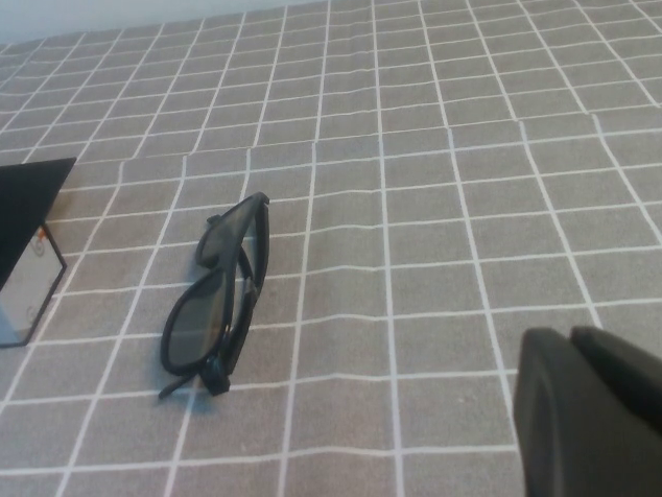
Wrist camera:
[request] Compute the depth of the point at (538,100) in camera coordinates.
[reply] 49.2 centimeters
[request] From where this photo was taken, how far away is the point at (548,169)?
[reply] 41.8 centimeters
[request] Estimate the true distance between the point at (548,169) and the point at (501,239).
[reply] 7.9 centimeters
[request] Along the viewing direction, how far away is the point at (316,205)?
[reply] 41.9 centimeters
[request] Is it the case that the point at (67,114) lies farther from the camera than the point at (501,239)? Reply YES or NO.
[reply] YES
[request] What's the distance to the point at (446,321) from the camera position?
[reply] 32.5 centimeters
[request] Find the distance between the point at (454,382) and the camera.
[reply] 29.4 centimeters
